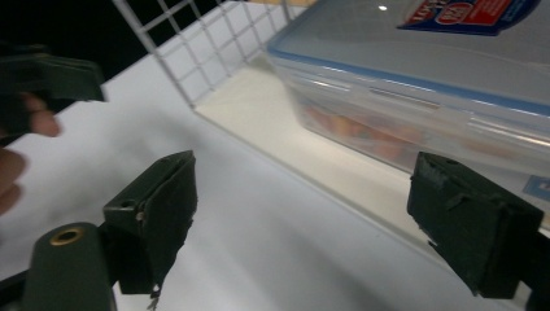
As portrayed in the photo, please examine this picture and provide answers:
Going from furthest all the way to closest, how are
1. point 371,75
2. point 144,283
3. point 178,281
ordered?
point 178,281
point 371,75
point 144,283

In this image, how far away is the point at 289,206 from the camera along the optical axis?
0.631 ft

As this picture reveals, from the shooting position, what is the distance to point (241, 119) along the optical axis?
9.80 inches

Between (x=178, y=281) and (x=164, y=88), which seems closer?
(x=178, y=281)

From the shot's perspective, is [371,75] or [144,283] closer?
[144,283]

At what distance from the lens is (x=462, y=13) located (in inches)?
5.29

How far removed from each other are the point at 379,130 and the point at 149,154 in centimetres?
22.0

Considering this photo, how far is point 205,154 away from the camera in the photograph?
0.253 metres

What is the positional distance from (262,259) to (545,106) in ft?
0.489

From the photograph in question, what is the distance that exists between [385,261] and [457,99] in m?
0.092

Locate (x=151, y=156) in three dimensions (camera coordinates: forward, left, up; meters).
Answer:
(0.275, 0.120, -0.001)

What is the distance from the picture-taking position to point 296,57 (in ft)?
0.519

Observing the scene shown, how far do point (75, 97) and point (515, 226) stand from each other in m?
0.220

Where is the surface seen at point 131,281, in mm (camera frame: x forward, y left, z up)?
(65, 33, -29)

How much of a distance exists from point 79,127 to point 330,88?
1.144 ft

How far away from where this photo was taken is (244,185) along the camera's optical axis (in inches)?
8.51

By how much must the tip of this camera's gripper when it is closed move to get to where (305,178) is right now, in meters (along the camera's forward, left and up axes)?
(0.085, -0.013, -0.010)

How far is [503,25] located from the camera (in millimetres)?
120

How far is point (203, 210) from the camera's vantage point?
21.2 cm

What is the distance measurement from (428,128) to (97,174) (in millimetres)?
293

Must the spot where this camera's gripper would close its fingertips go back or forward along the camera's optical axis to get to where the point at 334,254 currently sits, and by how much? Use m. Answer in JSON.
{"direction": "forward", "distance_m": 0.050}

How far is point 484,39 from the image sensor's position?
119 millimetres

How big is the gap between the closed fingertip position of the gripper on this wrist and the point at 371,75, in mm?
59

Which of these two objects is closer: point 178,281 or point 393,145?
point 393,145

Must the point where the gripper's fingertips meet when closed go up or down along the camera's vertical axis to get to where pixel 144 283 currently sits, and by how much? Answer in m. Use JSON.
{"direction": "down", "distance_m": 0.023}

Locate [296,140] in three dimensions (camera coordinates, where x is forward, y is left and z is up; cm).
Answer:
(21.3, -1.6, 1.1)

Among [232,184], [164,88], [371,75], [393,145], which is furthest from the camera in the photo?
[164,88]
